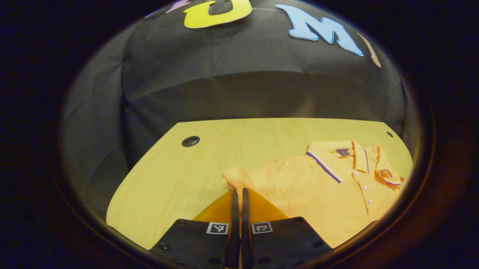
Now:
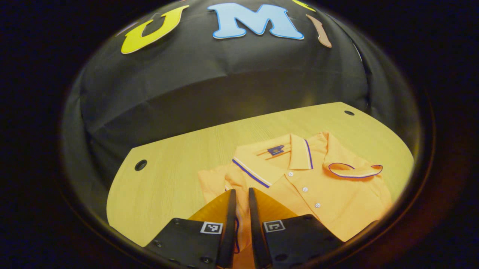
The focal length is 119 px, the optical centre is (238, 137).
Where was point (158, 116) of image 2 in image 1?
[220, 95]
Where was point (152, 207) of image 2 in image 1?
[201, 190]
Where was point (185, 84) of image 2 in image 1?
[259, 70]
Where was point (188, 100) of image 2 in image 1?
[258, 86]
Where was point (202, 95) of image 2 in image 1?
[273, 85]
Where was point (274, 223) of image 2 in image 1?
on the gripper
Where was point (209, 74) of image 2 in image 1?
[284, 66]
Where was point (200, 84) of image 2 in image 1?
[273, 74]
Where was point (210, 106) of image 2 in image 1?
[279, 98]
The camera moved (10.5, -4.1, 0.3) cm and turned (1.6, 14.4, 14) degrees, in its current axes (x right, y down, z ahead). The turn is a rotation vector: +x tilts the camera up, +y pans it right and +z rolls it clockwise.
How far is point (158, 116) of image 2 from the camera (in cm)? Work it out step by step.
Same point in image 1: (220, 95)
Lens distortion: too large to triangulate
Estimated depth ≈ 39.7 cm
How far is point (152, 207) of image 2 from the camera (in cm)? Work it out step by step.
Same point in image 1: (201, 190)
Lens distortion: too large to triangulate
Estimated depth ≈ 16.3 cm
